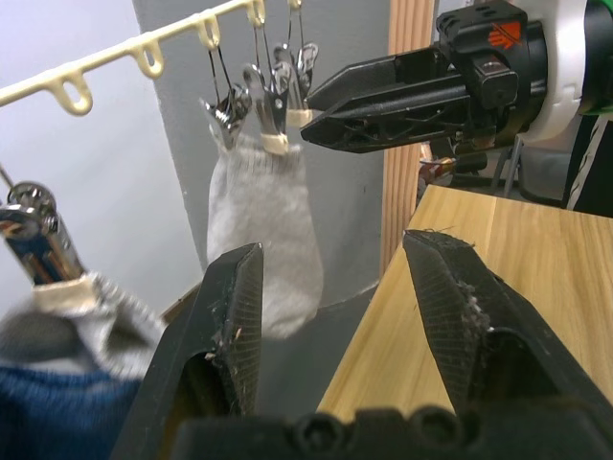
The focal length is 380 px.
Which has the lower depth value, the spot at (202, 379) or the spot at (157, 132)? spot at (202, 379)
Distance from camera to the spot at (207, 300): does it exceed 4 cm? (Y/N) Y
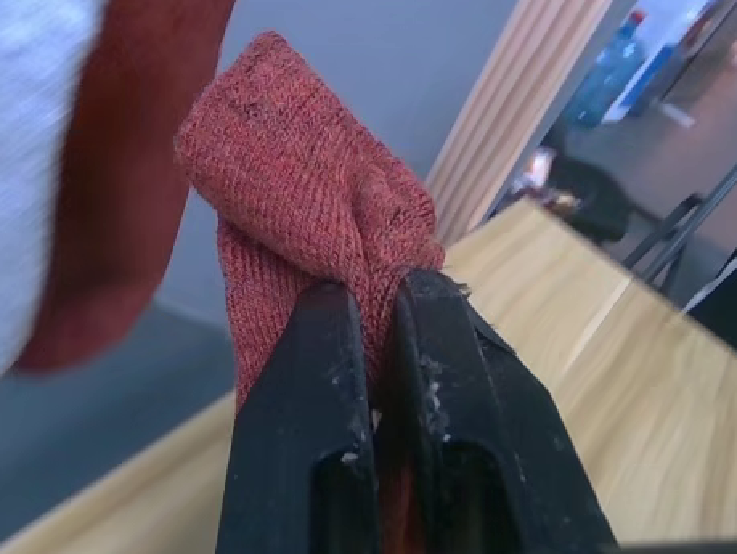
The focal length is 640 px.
Which has the lower depth value, the spot at (148, 490) or the spot at (187, 150)? spot at (187, 150)
Distance from camera to the spot at (646, 458): does it exceed 50 cm? (Y/N) N
